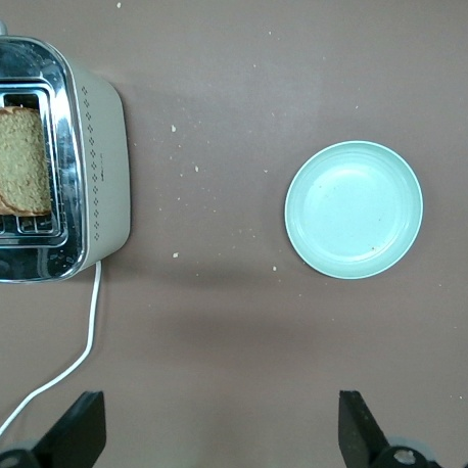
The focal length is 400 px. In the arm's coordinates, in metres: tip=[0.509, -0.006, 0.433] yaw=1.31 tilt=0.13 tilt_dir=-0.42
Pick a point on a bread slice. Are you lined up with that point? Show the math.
Bread slice: at (5, 135)
Spot straight below the gripper: (247, 229)
Error right in the image ≈ -0.219 m
Error up in the image ≈ 0.127 m
Image right, in the arm's axes = (cos(yaw), sin(yaw)) = (cos(1.31), sin(1.31)) = (0.258, 0.966)
Image up, in the arm's axes = (-sin(yaw), cos(yaw)) = (-0.966, 0.258)
Move = error right · image right + error up · image up = -0.219 · (0.258, 0.966) + 0.127 · (-0.966, 0.258) = (-0.179, -0.179) m
Goal = tip + move = (0.509, -0.006) + (-0.179, -0.179) = (0.330, -0.185) m
Distance to move = √((-0.179)² + (-0.179)²) = 0.253 m
Lined up (within 0.02 m)? 0.253 ≥ 0.02, so no
